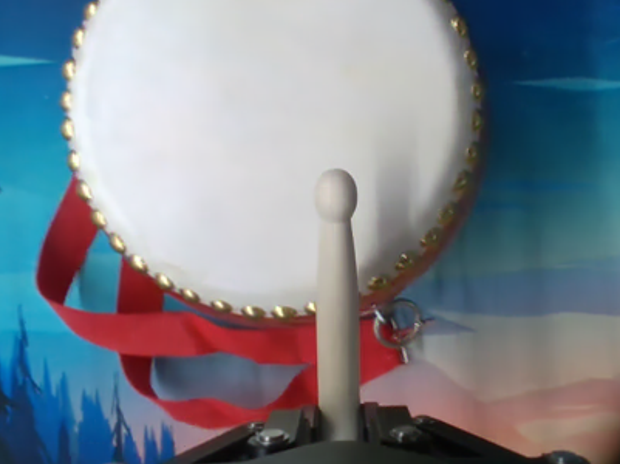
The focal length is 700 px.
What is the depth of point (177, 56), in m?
0.272
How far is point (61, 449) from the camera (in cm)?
38.7
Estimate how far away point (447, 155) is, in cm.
26.9
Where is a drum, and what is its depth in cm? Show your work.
Pixel: (269, 68)
Opposite edges: (67, 138), (480, 138)
Apparent span = 480 - 67 = 413 px
True span ~ 16.3 cm
Distance = focal length * true span / apparent span = 700 * 16.3 / 413 = 27.6 cm
